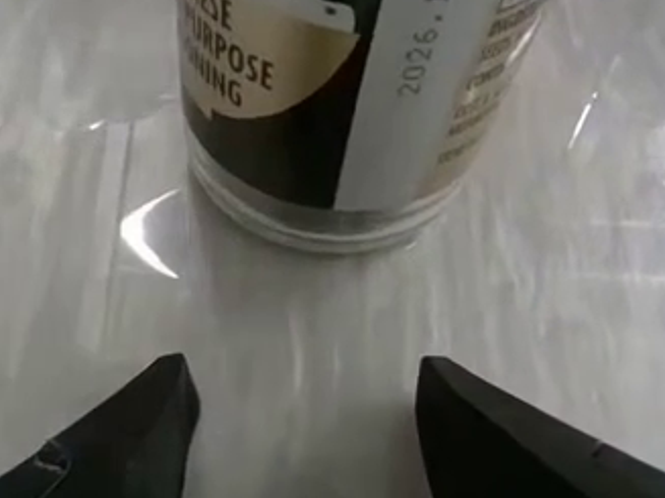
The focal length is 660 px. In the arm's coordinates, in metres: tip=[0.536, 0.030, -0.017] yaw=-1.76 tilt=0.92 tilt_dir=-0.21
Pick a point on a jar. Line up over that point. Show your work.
Jar: pixel (369, 72)
Spot straight below the gripper: (314, 411)
Gap right in the image ≈ 0.003 m
Gap up in the image ≈ 0.028 m
Image right, in the arm's axes = (cos(yaw), sin(yaw)) = (cos(-1.76), sin(-1.76)) = (-0.188, -0.982)
Image up, in the arm's axes = (-sin(yaw), cos(yaw)) = (0.982, -0.188)
Move = gap right × image right + gap up × image up = 0.003 × (-0.188, -0.982) + 0.028 × (0.982, -0.188) = (0.027, -0.008) m
Target = tip + move = (0.536, 0.030) + (0.027, -0.008) = (0.563, 0.022) m
Length of the move = √(0.027² + (-0.008)²) = 0.028 m
Lined up before moving (within 0.02 m)? 0.028 ≥ 0.02, so no
